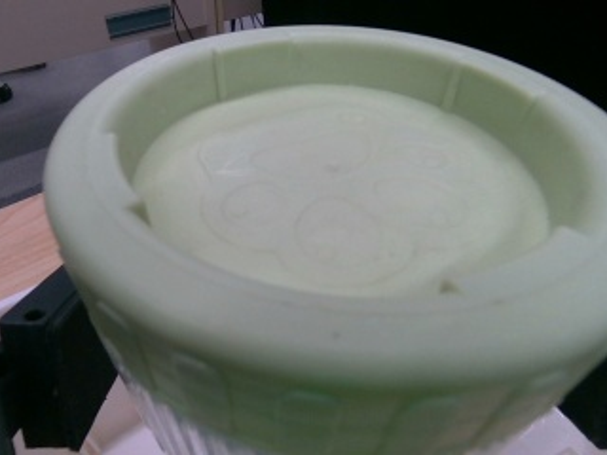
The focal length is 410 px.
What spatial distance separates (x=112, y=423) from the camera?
162mm

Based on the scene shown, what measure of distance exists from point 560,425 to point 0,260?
0.31 metres

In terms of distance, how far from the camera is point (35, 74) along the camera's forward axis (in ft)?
5.63

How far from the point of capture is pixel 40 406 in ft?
0.24

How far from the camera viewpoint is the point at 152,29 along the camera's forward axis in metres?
1.26

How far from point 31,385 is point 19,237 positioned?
0.23m

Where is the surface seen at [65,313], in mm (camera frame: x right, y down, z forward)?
(-43, 16, 71)

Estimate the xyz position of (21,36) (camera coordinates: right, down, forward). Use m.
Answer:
(-0.775, -0.527, 1.060)

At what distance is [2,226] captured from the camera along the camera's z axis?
257mm

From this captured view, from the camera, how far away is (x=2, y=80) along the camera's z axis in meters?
1.66

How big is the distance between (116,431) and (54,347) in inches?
4.70

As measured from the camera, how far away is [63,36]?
111.9 centimetres

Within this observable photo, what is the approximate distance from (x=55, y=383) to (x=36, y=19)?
134.4 centimetres

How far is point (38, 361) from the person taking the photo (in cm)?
6.9

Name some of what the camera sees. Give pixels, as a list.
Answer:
- pale green round cup (336, 217)
